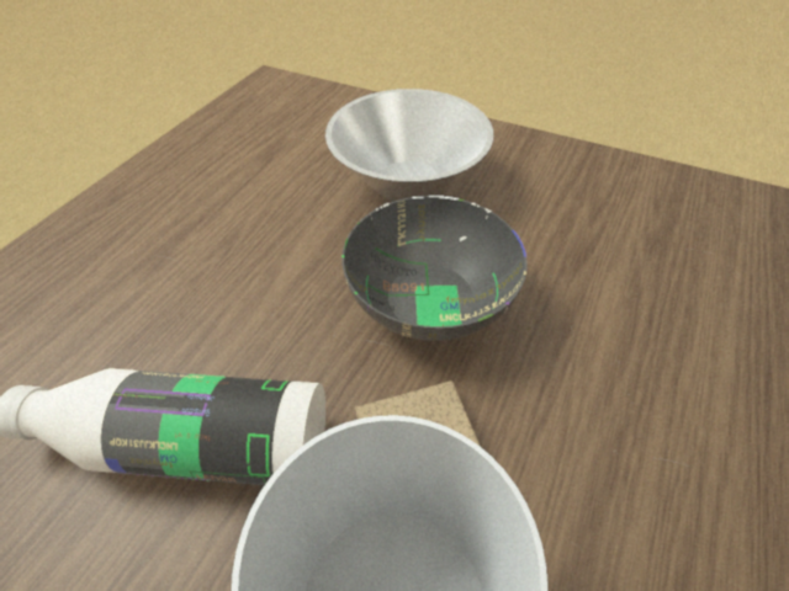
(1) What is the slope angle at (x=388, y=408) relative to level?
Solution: 0°
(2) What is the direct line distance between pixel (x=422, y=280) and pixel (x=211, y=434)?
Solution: 19.0 centimetres
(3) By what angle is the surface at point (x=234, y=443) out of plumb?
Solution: 51°
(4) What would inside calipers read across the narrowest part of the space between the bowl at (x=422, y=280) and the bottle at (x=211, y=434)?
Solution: 5.3 centimetres
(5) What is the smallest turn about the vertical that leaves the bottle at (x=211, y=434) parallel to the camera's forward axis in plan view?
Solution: 84°
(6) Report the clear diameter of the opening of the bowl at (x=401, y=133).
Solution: 13.3 centimetres
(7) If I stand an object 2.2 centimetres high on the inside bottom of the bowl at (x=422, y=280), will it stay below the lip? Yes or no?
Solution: yes
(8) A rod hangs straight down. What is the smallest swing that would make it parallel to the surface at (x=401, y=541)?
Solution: 90°
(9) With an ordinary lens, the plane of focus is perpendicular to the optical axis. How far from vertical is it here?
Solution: 50°
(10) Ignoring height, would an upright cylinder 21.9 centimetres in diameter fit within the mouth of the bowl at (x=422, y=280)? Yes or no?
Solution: no
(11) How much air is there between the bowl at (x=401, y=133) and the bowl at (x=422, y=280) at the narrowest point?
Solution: 1.2 centimetres
